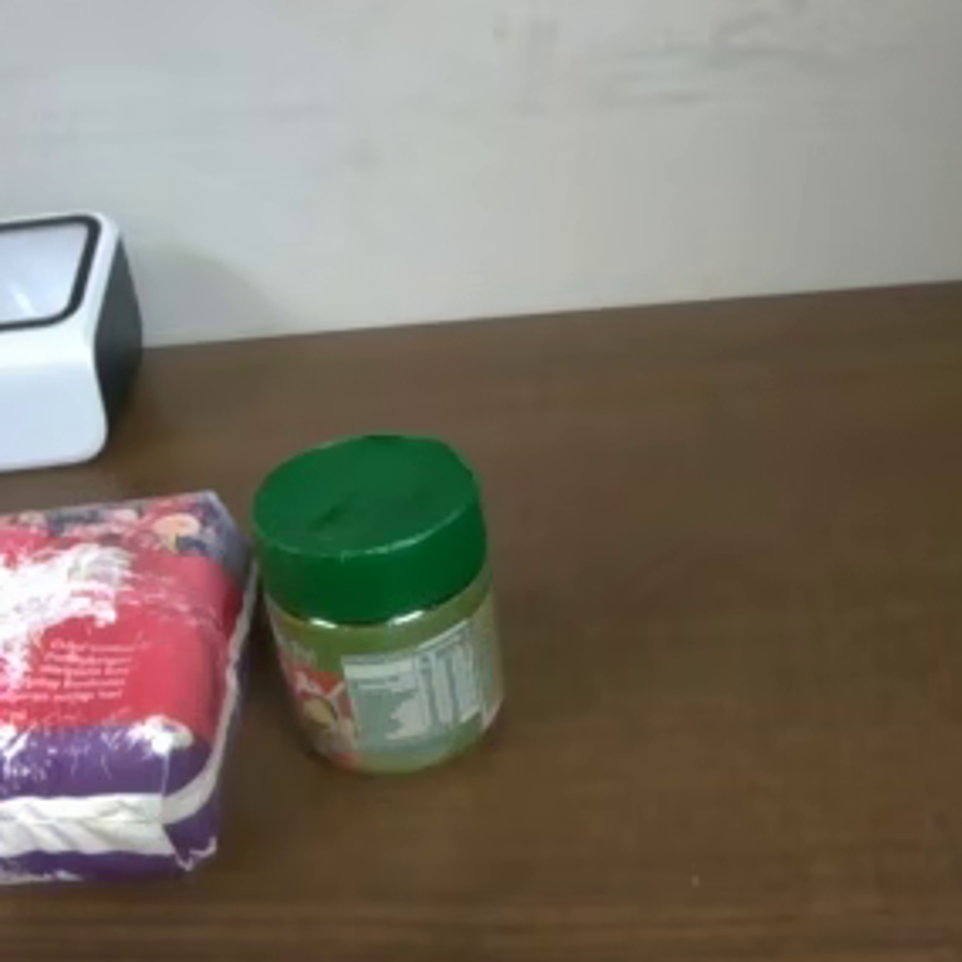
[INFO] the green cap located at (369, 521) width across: 60 mm
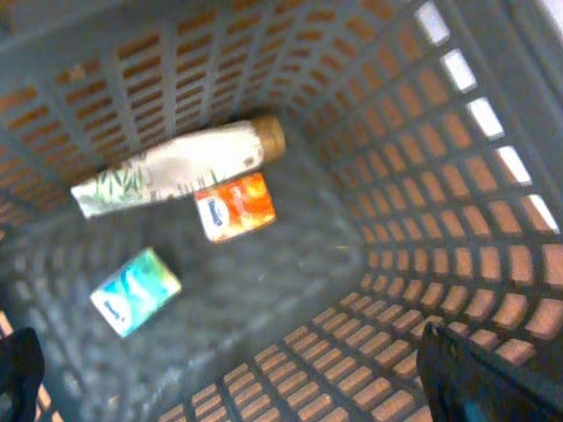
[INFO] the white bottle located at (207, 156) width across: 53 mm
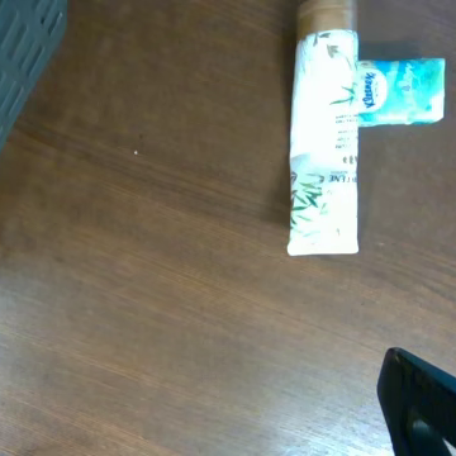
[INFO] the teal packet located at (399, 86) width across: 51 mm
